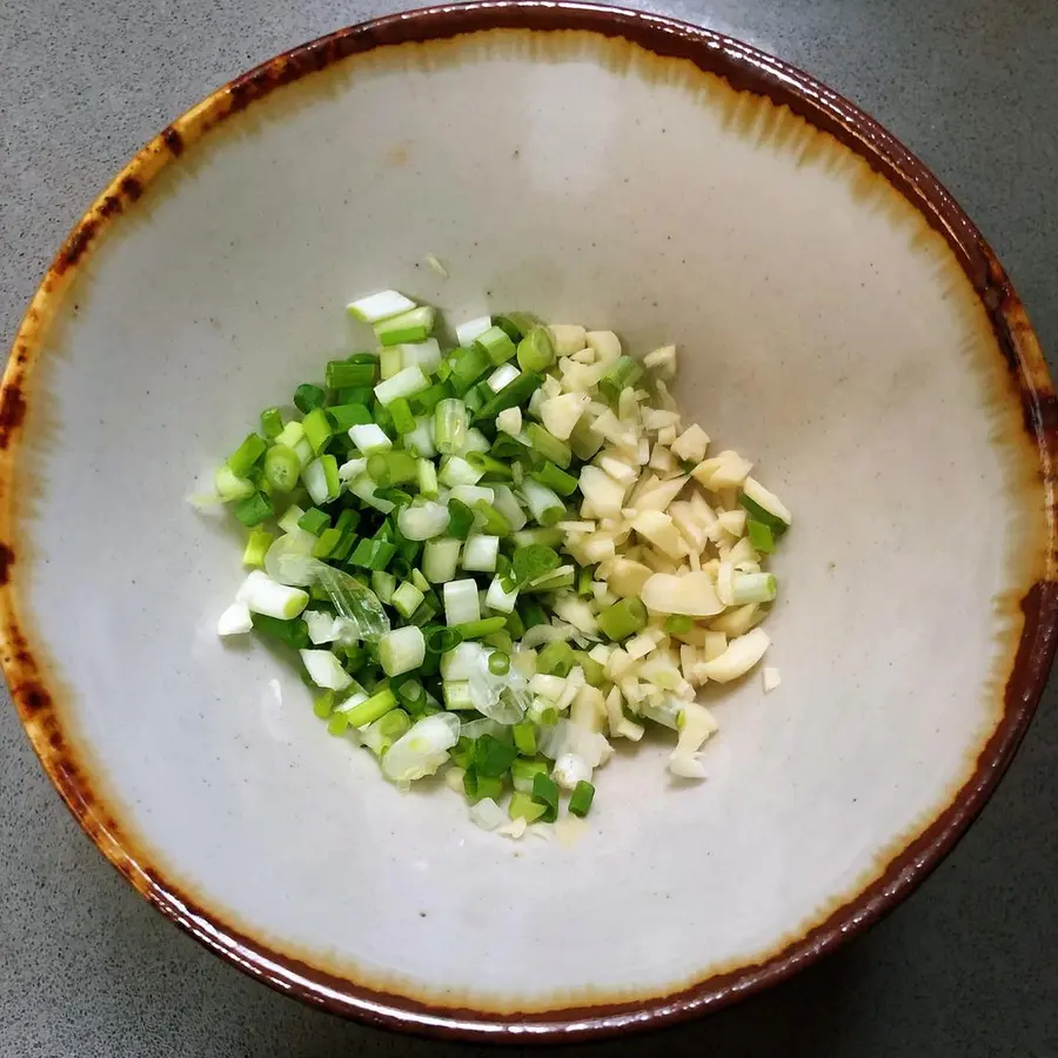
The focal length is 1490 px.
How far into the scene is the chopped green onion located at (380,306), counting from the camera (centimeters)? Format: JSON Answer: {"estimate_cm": 22.5}
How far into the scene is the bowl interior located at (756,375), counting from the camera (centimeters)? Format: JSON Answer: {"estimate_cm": 22.5}
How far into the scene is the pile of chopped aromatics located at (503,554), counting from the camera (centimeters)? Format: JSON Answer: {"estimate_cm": 22.3}
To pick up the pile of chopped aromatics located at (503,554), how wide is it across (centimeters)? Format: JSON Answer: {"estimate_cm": 7.3}
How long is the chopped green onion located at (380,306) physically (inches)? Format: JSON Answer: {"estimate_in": 0.4}
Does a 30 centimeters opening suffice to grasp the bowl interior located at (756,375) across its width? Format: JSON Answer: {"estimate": true}
